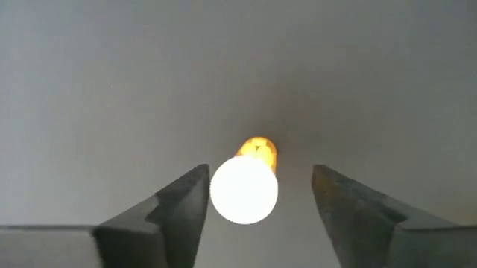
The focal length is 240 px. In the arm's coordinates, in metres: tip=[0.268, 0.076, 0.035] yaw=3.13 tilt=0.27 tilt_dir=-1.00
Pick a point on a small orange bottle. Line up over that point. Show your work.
Small orange bottle: at (244, 185)
Spot straight below the gripper: (262, 178)
Offset right in the picture ≈ -0.007 m
Offset up in the picture ≈ 0.001 m
Picture right, in the arm's axes = (cos(yaw), sin(yaw)) = (cos(3.13), sin(3.13)) = (-1.000, 0.012)
Picture up, in the arm's axes = (-sin(yaw), cos(yaw)) = (-0.012, -1.000)
Move = offset right × picture right + offset up × picture up = -0.007 × (-1.000, 0.012) + 0.001 × (-0.012, -1.000) = (0.007, -0.001) m
New position = tip + move = (0.268, 0.076) + (0.007, -0.001) = (0.275, 0.075) m
Distance to move = √(0.007² + (-0.001)²) = 0.007 m
Lined up before the move (within 0.02 m)? 0.007 < 0.02, so yes
